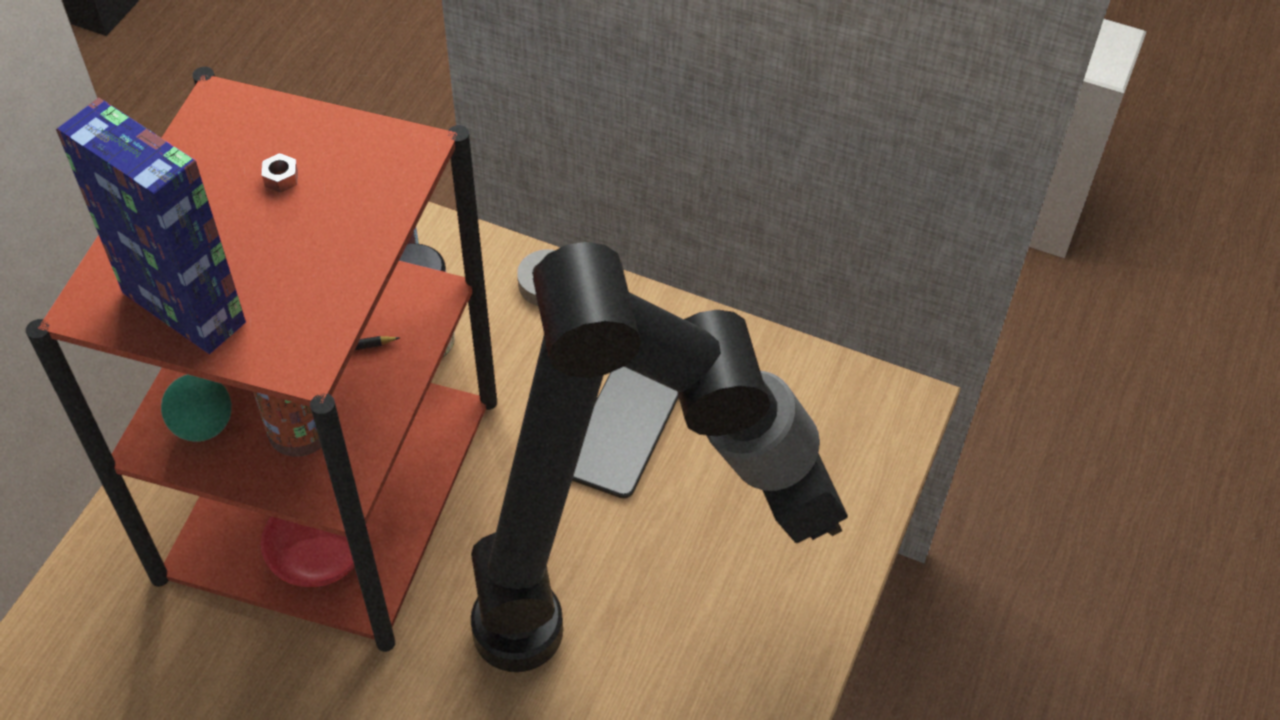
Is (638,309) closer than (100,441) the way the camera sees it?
Yes

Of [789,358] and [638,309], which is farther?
[789,358]

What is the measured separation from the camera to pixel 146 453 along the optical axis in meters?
1.34

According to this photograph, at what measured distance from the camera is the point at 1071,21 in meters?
1.58

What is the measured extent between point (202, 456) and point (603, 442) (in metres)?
0.41

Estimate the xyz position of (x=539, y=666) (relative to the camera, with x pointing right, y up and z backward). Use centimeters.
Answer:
(-9.1, -27.8, -144.9)

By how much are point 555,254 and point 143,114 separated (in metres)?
2.14

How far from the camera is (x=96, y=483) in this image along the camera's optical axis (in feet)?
7.28

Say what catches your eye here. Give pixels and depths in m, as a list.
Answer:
- phone (623,432): 1.593 m
- box (154,223): 1.060 m

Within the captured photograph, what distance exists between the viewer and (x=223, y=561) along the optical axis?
150.2 cm

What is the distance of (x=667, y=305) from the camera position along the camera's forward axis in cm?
169.7

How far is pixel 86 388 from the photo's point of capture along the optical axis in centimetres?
211.4

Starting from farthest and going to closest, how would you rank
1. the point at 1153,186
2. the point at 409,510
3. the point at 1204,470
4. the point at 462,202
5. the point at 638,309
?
1. the point at 1153,186
2. the point at 1204,470
3. the point at 409,510
4. the point at 462,202
5. the point at 638,309

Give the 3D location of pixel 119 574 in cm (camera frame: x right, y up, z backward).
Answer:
(-49.0, -20.2, -150.2)

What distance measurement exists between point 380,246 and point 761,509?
0.51m

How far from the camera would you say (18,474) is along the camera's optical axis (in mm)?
2034

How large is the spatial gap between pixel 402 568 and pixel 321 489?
199 mm

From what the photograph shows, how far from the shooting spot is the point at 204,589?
149.1 cm
